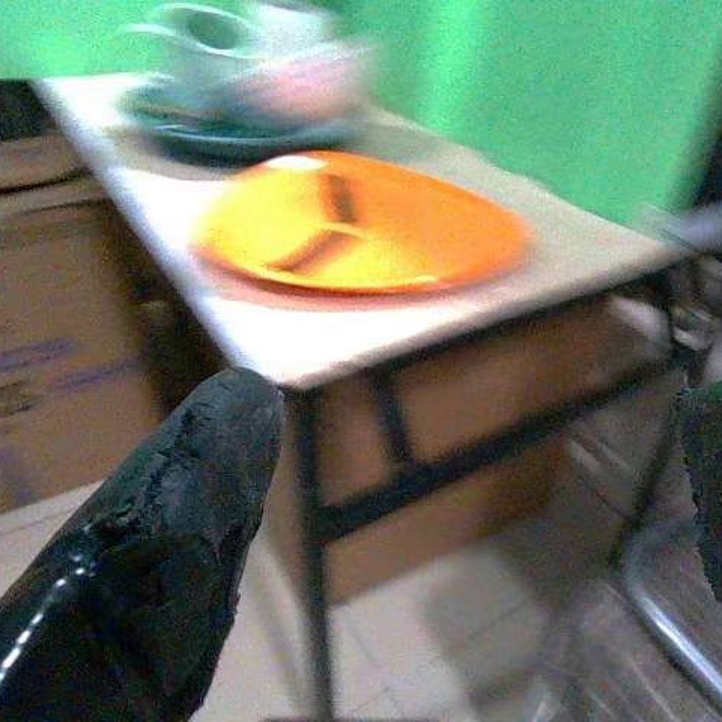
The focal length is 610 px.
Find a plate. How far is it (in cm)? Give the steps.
Pixel: (321, 218)
Endpoints: (214, 205), (529, 246)
Size in the image = sqrt((529 - 214)^2 + (246 - 205)^2) = 318 px
Physical size: about 21.8 cm
Depth = focal length * physical size / size in the image = 610 * 21.8 / 318 = 41.8 cm
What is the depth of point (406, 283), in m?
0.353
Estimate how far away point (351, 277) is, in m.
0.372
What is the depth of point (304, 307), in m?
0.338
